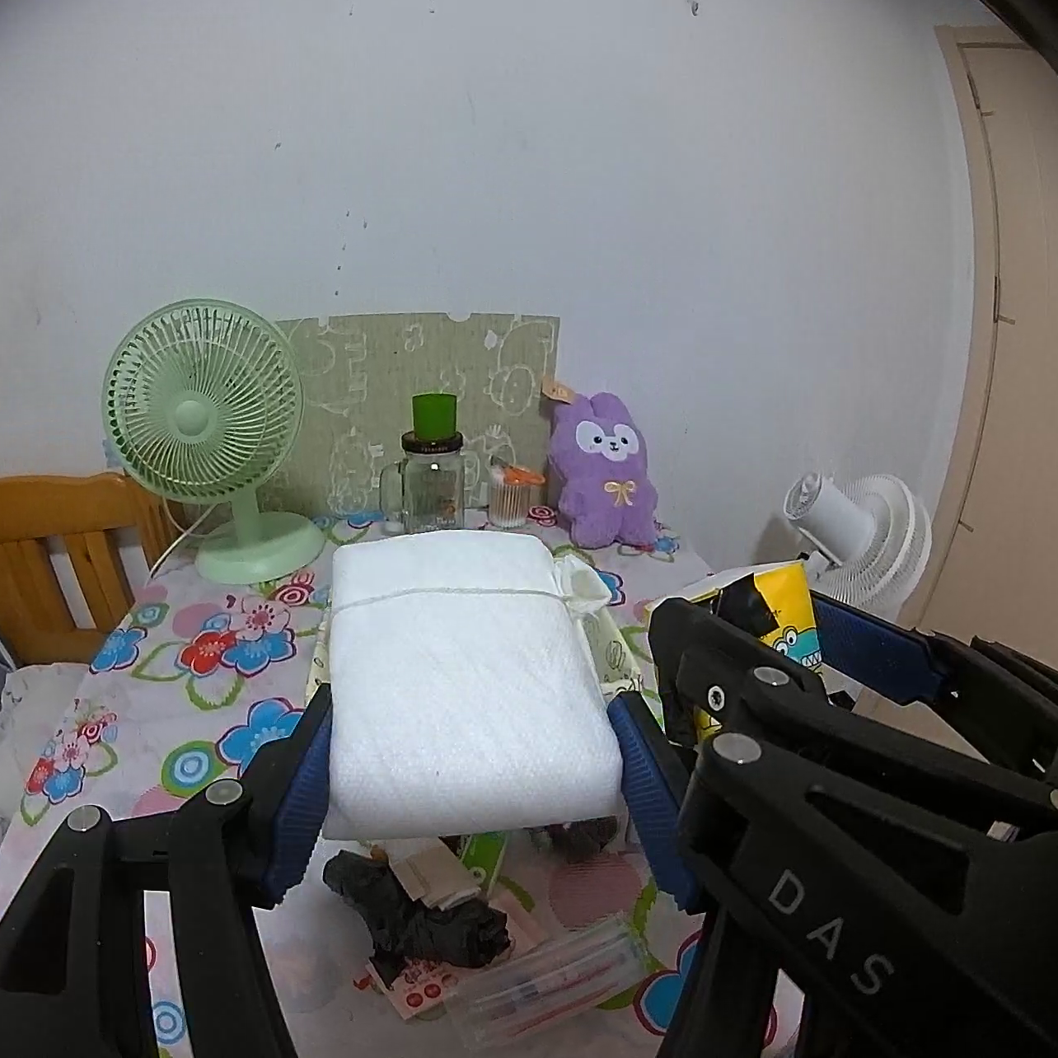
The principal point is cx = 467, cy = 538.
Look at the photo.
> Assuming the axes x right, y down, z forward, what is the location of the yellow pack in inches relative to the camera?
(3.3, 0.4, 5.0)
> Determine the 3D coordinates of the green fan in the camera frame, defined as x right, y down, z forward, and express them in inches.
(-10.3, -4.8, 16.4)
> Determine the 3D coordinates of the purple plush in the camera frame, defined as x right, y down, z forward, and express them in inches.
(6.5, -4.5, 24.7)
